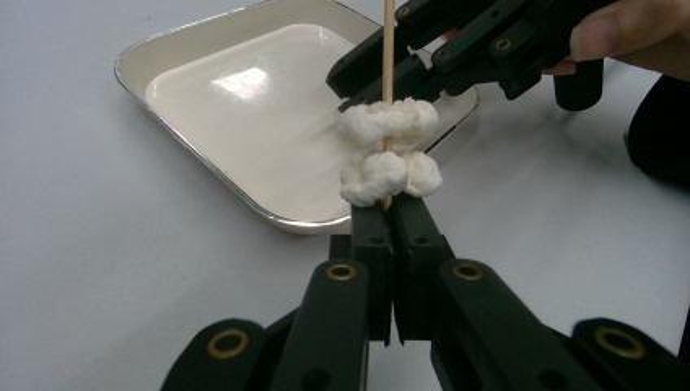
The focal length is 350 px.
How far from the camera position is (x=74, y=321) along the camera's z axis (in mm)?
116

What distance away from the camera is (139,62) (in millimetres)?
182

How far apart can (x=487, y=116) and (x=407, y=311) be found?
0.177 meters

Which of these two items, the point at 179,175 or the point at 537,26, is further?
the point at 179,175

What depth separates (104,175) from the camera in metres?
0.153

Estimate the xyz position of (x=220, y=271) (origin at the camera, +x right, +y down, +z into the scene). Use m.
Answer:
(-0.047, 0.029, 0.134)

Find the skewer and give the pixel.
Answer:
[389,49]

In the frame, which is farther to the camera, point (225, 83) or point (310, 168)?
point (225, 83)

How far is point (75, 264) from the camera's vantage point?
128 millimetres

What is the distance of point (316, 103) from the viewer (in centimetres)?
19.9

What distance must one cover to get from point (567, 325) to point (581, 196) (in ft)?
0.263

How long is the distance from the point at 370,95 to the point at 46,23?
0.682 ft

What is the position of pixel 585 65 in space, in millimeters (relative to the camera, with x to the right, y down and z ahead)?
(126, -68, 184)

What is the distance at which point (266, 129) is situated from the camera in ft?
0.596

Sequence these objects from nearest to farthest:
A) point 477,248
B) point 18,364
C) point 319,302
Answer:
point 319,302
point 18,364
point 477,248

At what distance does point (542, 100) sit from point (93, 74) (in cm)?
27.6

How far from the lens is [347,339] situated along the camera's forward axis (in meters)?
0.053

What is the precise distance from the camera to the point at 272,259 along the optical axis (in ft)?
0.459
